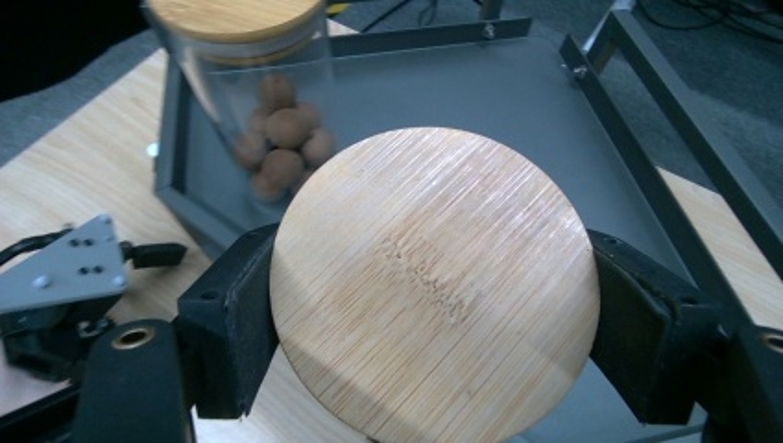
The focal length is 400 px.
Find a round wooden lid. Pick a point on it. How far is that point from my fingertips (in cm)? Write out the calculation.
Where the fingertips would meet: at (422, 244), depth: about 11.2 cm
Round wooden lid: at (433, 288), depth: about 7.7 cm
Ahead = object depth - fingertip depth = 7.7 - 11.2 = -3.5 cm
Right of the fingertips: about -0.1 cm
Down from the fingertips: about 0.6 cm
Distance = sqrt(ahead^2 + right^2 + down^2) = sqrt((-3.5)^2 + (-0.1)^2 + 0.6^2) = 3.6 cm
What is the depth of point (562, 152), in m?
0.275
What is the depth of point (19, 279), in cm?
20.6
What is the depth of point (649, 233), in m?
0.246
